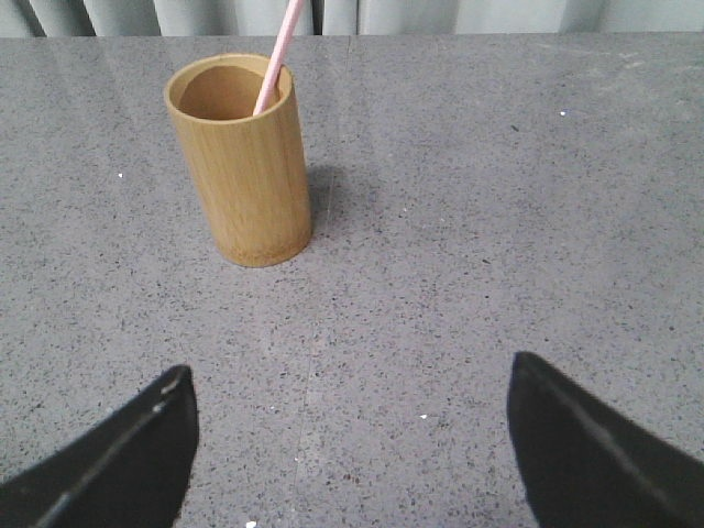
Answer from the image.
<question>What distance is the surface at column 211, row 465 from the camera at? Tell me briefly.</question>
<answer>30.5 centimetres.</answer>
<question>The surface at column 498, row 273 and the surface at column 230, row 505: which is further from the camera? Answer in a sentence.</question>
<answer>I'd go with the surface at column 498, row 273.</answer>
<question>Quick one: the surface at column 355, row 183 or the surface at column 458, row 476, which is farther out from the camera? Answer in a sentence.</question>
<answer>The surface at column 355, row 183 is further away.</answer>
<question>Which has more distance from the camera: the surface at column 495, row 437 or the surface at column 449, row 147? Answer in a sentence.</question>
<answer>The surface at column 449, row 147 is farther.</answer>
